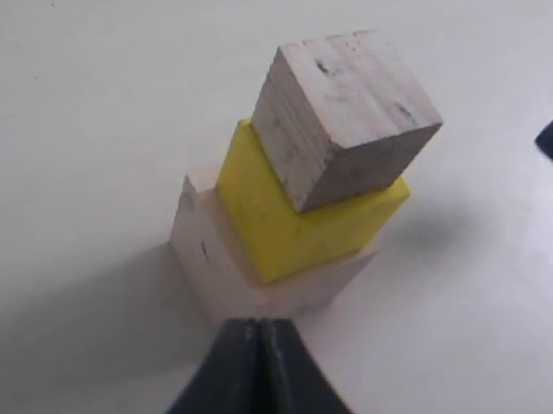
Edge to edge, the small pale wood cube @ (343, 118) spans 6.6 cm.
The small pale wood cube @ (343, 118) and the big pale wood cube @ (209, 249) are 13.4 cm apart.
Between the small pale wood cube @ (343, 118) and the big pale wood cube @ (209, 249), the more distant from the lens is the big pale wood cube.
